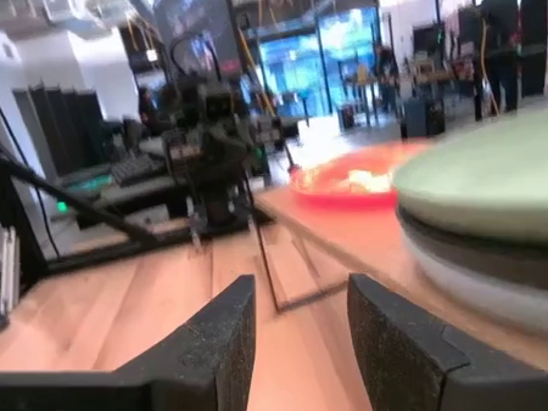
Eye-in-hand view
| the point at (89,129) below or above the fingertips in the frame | Above. |
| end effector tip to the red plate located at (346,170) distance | 318 millimetres. |
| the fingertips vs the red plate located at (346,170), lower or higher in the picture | Lower. |
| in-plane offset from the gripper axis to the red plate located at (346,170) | Right: 69 millimetres; down: 40 millimetres. |
